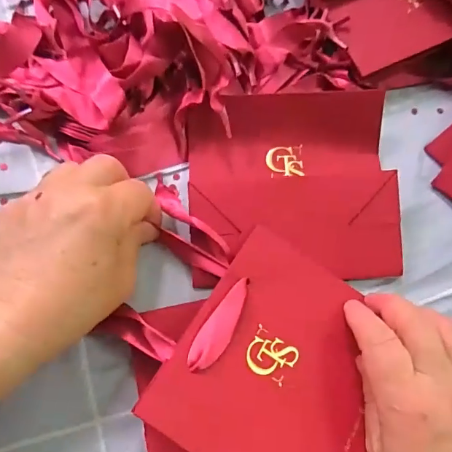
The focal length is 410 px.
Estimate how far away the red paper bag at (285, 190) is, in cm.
28.4
